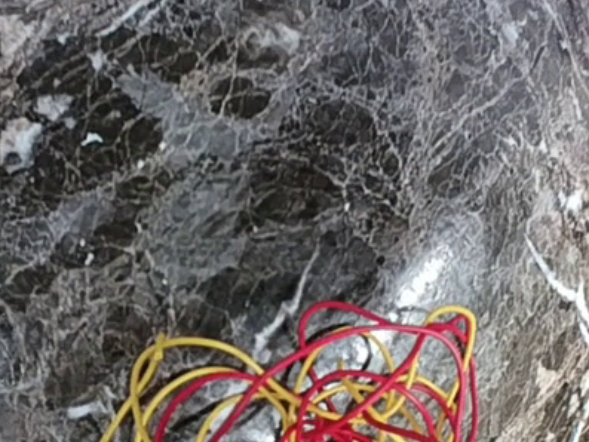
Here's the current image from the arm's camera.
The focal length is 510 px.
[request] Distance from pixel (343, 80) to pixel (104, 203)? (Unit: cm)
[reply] Approximately 9.0 cm
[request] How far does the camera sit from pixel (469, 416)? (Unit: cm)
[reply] Approximately 18.3 cm
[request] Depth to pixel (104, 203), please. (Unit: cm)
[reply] Approximately 14.1 cm
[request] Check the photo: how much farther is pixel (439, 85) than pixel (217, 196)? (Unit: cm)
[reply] Approximately 3.4 cm
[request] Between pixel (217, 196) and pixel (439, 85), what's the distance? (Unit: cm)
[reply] Approximately 9.8 cm
